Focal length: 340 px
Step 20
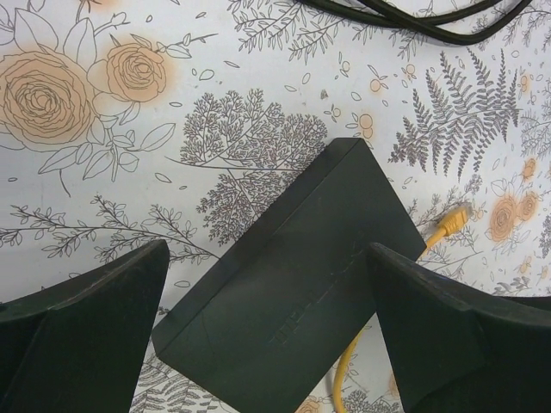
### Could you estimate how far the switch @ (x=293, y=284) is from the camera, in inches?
about 7 inches

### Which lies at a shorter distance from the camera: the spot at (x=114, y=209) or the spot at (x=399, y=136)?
the spot at (x=114, y=209)

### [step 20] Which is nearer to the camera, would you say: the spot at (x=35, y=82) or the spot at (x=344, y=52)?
the spot at (x=35, y=82)

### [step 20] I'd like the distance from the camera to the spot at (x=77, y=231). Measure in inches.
about 6 inches

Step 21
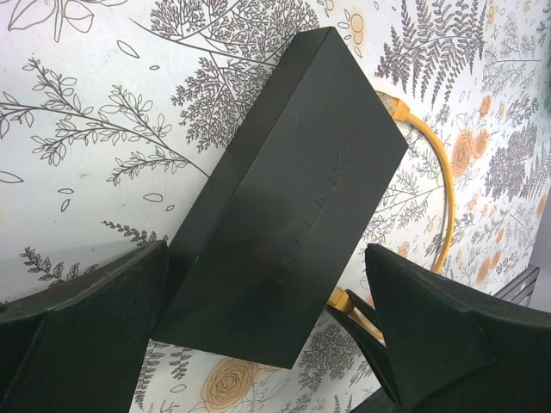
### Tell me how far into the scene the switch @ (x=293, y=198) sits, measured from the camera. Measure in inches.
about 6 inches

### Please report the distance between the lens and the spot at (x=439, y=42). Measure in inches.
about 10 inches

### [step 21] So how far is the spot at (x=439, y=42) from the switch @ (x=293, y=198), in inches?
about 8 inches

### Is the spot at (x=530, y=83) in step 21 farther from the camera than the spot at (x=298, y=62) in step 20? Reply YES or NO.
YES

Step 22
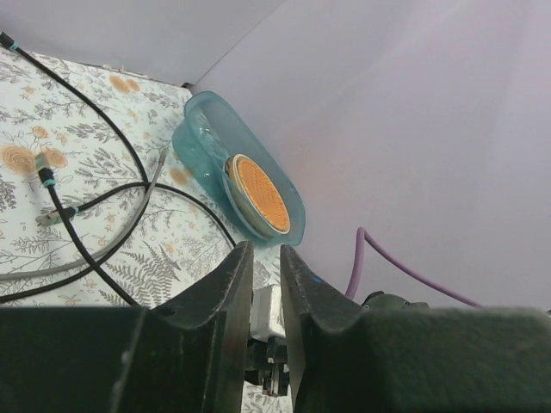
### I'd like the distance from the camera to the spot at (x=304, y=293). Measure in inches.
about 3 inches

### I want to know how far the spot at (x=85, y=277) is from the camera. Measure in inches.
about 15 inches

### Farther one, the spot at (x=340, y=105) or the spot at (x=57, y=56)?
the spot at (x=340, y=105)

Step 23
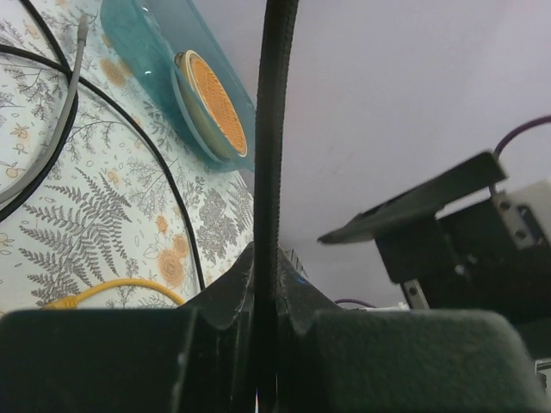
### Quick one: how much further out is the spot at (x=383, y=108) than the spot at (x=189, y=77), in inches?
about 7 inches

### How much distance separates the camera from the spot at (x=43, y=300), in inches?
about 10 inches

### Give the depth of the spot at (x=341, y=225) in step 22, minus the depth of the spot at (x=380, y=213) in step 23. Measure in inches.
24 inches

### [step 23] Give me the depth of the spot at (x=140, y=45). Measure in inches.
about 17 inches

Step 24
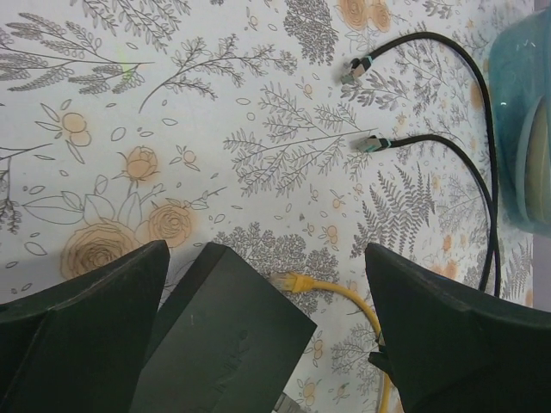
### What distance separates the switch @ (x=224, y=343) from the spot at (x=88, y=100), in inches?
about 6 inches

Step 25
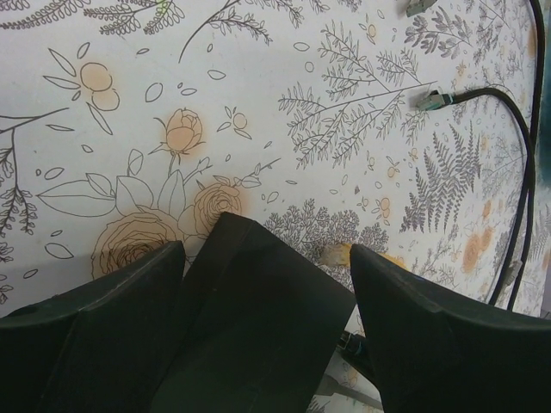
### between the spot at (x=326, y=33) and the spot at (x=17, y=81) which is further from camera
the spot at (x=326, y=33)

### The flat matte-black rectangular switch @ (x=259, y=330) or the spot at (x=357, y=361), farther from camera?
the spot at (x=357, y=361)

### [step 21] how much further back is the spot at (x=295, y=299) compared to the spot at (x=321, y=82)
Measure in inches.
about 1 inch

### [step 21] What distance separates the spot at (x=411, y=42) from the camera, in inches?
about 9 inches

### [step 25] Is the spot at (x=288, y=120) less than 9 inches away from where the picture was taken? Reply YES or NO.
YES

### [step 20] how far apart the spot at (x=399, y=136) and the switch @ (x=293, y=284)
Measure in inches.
about 5 inches

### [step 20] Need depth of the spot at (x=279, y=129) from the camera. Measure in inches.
about 8 inches

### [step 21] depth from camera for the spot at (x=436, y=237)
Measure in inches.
about 13 inches

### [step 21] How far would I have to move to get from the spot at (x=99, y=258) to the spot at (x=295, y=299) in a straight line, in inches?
about 4 inches

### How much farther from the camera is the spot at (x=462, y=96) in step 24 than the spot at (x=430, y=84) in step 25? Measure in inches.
6 inches

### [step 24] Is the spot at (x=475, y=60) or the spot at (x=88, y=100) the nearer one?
the spot at (x=88, y=100)

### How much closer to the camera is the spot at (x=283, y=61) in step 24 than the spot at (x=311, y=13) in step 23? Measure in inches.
15 inches

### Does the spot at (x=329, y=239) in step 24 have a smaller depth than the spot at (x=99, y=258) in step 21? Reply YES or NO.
NO

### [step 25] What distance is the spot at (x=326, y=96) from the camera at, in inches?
about 8 inches

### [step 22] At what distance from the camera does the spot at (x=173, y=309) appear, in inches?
about 3 inches

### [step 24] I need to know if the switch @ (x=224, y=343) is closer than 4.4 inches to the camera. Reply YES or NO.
NO

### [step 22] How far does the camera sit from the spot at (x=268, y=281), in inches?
about 27 inches

